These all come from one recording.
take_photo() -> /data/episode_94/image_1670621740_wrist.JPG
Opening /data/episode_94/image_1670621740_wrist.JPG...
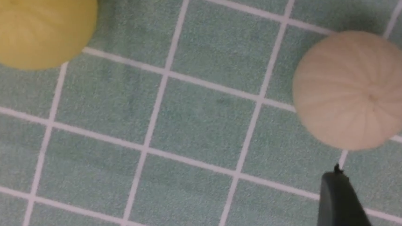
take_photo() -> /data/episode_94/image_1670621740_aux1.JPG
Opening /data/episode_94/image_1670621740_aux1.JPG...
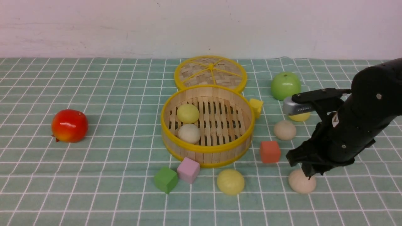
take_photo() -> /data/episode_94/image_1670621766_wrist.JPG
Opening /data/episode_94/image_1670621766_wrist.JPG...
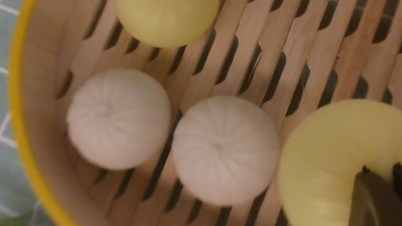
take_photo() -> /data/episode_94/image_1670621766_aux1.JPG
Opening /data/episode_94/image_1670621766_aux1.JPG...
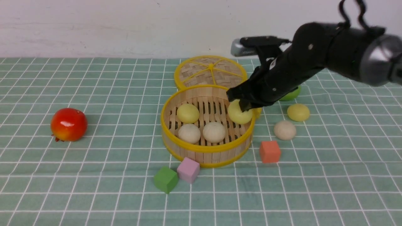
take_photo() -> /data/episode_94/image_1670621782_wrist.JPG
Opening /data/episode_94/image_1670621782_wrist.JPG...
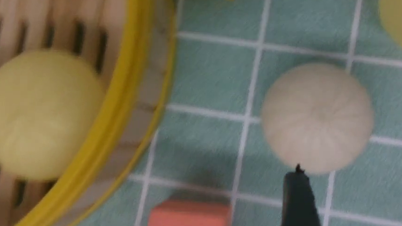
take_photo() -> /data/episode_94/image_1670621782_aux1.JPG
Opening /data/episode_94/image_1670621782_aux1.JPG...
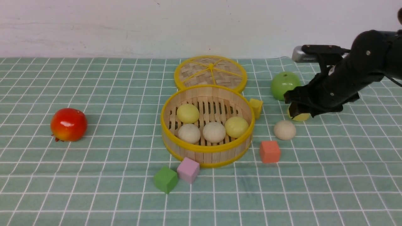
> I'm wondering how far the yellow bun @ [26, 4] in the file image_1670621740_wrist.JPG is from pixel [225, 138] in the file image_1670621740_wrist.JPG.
105 mm
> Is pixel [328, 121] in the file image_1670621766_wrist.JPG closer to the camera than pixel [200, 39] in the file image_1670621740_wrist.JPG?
Yes
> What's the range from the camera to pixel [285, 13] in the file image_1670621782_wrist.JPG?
225 mm
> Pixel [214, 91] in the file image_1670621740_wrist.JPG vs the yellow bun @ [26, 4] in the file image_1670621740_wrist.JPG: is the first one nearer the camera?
No
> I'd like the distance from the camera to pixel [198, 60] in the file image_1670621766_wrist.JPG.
235 mm
